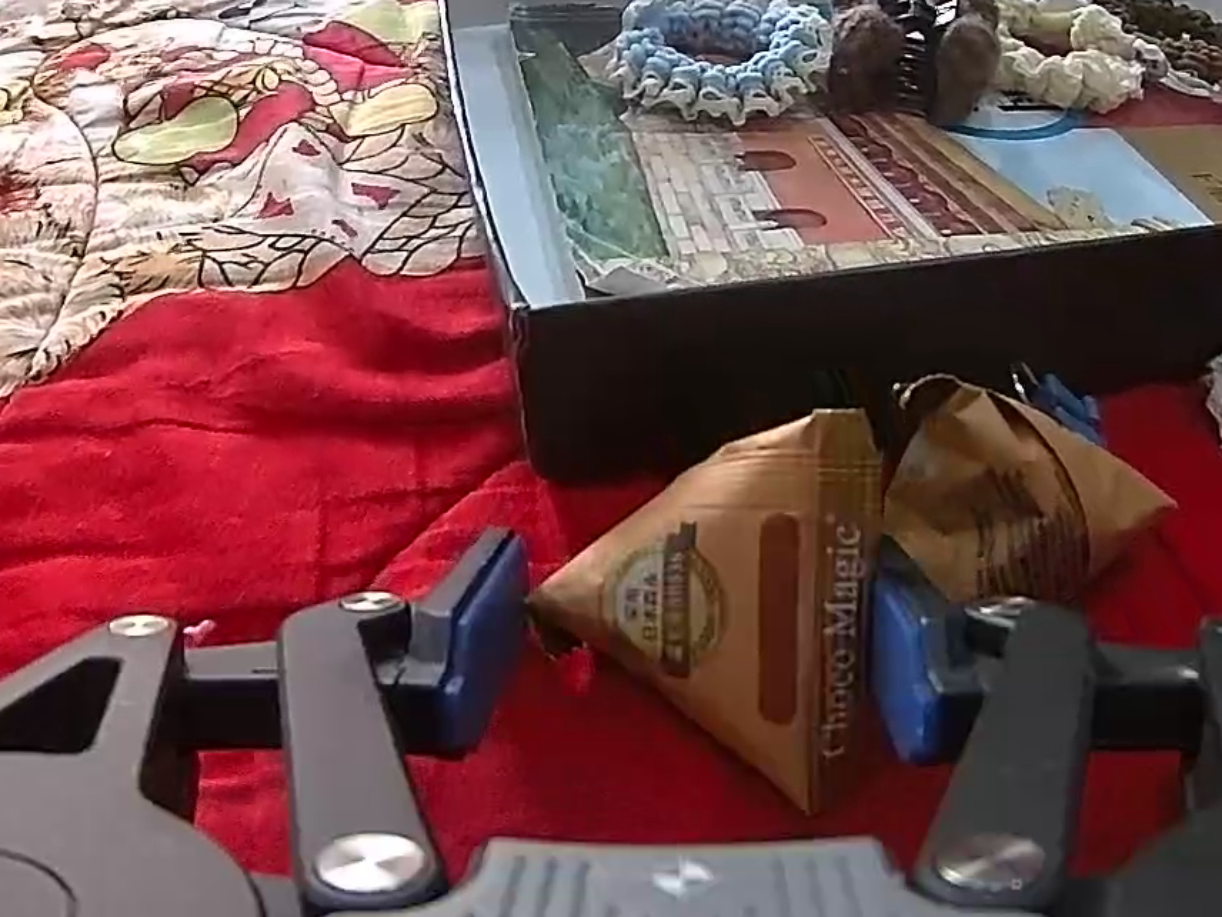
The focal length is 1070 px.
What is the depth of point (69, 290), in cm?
23.2
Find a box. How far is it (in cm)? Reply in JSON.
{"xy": [624, 382], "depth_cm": 18.3}
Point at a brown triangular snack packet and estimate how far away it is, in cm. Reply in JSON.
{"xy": [727, 589], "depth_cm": 14.1}
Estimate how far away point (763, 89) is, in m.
0.29
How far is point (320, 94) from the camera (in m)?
0.31
